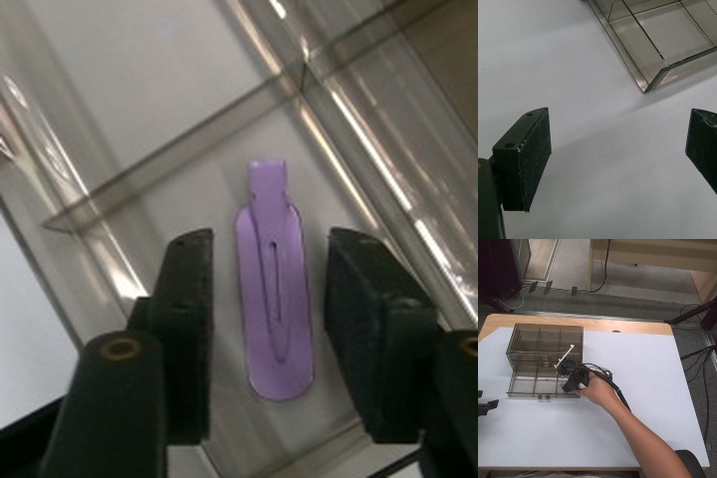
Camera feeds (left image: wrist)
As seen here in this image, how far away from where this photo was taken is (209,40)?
0.119m

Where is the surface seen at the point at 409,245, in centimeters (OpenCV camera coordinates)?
(3.9, 0.2, 11.4)

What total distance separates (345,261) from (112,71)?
7.5 cm

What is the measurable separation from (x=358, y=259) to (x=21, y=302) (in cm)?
8.2

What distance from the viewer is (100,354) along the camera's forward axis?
69 millimetres

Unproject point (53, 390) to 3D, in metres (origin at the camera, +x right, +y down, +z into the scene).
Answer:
(-0.045, 0.036, 0.116)

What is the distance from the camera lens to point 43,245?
11.7cm

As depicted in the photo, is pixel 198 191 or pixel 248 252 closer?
pixel 248 252

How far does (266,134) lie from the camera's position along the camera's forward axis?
11.7 cm

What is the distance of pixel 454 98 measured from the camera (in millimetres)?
115

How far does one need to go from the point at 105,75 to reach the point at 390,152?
0.071 meters

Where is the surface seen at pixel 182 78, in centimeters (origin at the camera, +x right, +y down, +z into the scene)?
(-1.4, -3.9, 11.9)

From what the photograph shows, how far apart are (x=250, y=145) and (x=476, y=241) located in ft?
0.186

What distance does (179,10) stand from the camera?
120 millimetres

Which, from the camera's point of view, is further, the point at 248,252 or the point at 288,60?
the point at 288,60

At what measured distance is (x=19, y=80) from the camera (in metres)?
0.121

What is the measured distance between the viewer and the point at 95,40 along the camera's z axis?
0.120 m

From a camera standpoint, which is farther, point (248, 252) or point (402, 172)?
point (402, 172)

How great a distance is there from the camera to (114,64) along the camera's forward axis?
12.0 cm

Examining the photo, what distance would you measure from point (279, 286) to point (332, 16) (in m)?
0.068

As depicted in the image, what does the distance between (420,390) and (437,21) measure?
8.8 centimetres
